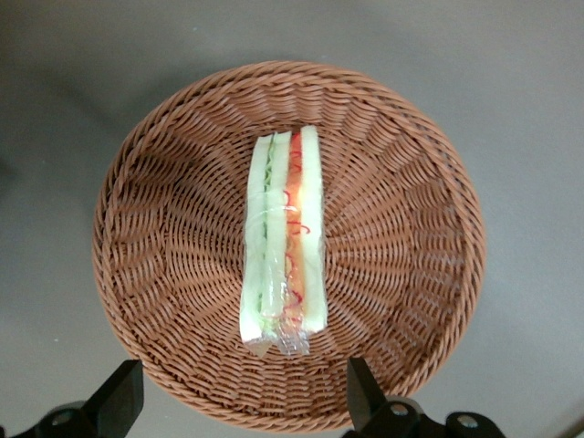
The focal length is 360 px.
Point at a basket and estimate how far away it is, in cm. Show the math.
Location: (164, 201)
Opposite edges: (93, 246), (484, 246)
Apparent span = 484 - 93 = 391 px
Physical span ≈ 28.8 cm
Depth = focal length * physical span / apparent span = 360 * 28.8 / 391 = 26.5 cm
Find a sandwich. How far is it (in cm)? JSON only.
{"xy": [285, 238], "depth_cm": 21.2}
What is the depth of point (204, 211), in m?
0.297
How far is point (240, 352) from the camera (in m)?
0.329
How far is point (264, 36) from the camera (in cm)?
28.0
